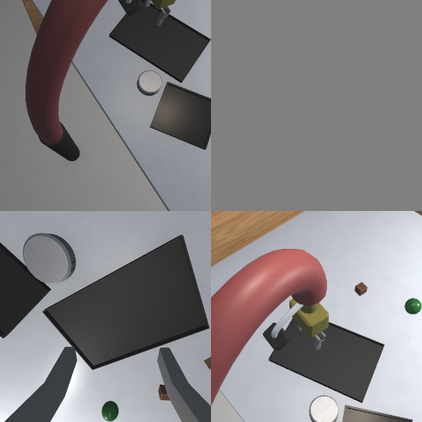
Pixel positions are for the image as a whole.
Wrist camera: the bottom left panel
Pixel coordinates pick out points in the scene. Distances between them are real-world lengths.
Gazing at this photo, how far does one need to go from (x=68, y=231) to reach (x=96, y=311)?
16.4 cm

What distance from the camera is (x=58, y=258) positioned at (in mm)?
255

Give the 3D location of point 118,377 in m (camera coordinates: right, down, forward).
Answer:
(0.042, 0.189, 0.432)

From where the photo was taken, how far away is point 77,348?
38.5cm

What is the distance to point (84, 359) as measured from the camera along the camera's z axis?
39.1 cm

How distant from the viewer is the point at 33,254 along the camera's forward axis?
25.9 centimetres

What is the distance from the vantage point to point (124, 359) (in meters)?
0.394

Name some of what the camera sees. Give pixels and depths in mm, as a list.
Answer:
- tray (133, 308): 313 mm
- ball (109, 411): 448 mm
- cube (163, 393): 398 mm
- can (49, 258): 257 mm

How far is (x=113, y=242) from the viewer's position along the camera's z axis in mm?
260

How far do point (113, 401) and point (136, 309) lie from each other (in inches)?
13.82

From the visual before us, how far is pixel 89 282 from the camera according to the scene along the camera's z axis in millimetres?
304

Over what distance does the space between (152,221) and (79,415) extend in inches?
26.06

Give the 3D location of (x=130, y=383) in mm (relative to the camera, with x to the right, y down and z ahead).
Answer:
(82, 211, 438)

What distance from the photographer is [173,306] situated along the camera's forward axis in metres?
0.297
